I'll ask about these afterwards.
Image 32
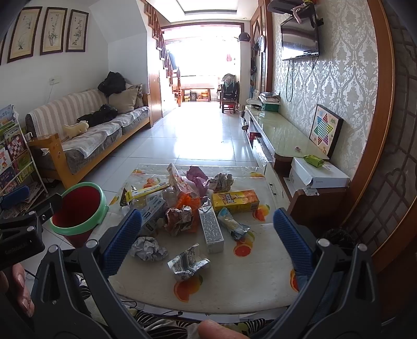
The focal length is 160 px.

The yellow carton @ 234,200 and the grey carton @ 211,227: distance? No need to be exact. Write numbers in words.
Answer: Twelve centimetres
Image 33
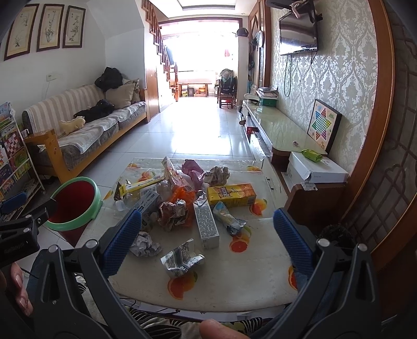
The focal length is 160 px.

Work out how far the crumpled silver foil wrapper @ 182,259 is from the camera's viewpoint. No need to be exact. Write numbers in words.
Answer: Twenty-seven centimetres
